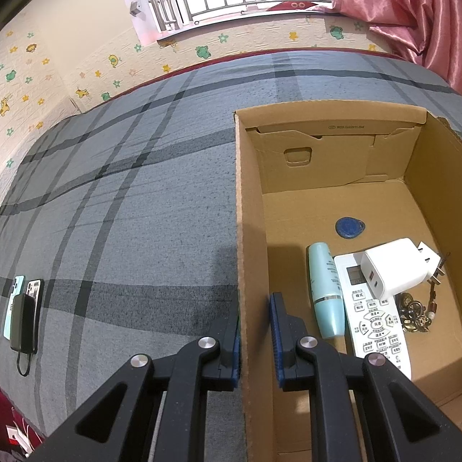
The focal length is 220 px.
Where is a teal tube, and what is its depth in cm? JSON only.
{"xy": [325, 289], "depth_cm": 17.6}
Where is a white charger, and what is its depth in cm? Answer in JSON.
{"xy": [399, 267], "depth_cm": 15.3}
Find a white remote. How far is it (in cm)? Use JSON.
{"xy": [375, 310], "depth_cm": 16.3}
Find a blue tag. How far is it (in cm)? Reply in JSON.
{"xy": [349, 227], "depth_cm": 22.5}
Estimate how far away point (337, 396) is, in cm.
5.1
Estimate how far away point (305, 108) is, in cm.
17.7
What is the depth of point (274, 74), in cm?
48.4
